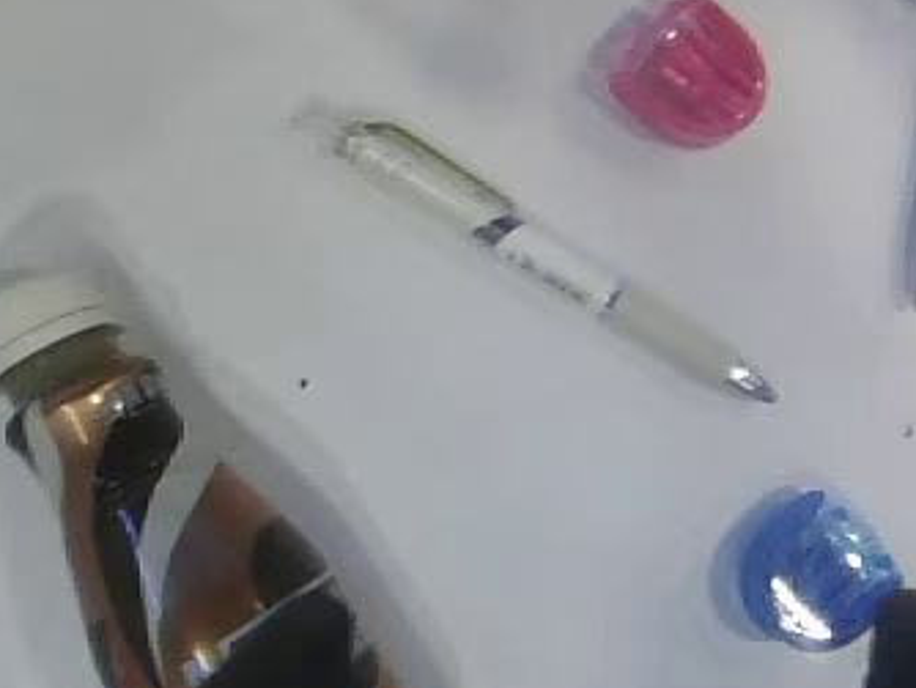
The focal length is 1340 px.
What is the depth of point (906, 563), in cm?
38.7
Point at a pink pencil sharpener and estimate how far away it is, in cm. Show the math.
Pixel: (687, 75)
Edge pixels: (641, 25), (743, 128)
Span in the image = √((743 - 641)² + (128 - 25)²) = 145 px
Real span ≈ 4.0 cm
Distance from the camera = focal length × real span / span in the image = 1340 × 4.0 / 145 = 37.0 cm
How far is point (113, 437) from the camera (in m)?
0.31
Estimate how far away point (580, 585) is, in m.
0.37
